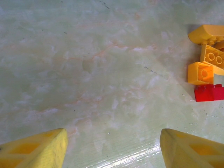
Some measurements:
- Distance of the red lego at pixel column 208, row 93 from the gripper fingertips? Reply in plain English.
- Straight-line range from the fingertips to the red lego at pixel column 208, row 93: 0.182m.
